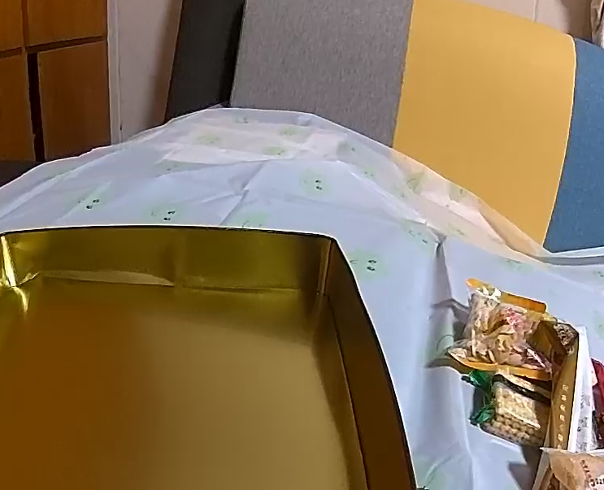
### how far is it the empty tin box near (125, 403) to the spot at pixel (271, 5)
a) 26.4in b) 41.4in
b

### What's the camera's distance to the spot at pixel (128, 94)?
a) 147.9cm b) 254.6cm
a

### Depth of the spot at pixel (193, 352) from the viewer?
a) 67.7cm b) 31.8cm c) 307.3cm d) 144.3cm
b

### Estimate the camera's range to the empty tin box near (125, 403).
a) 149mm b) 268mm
b

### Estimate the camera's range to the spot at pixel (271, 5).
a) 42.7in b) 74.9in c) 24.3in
a

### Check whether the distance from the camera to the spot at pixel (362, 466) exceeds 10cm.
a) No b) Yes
b

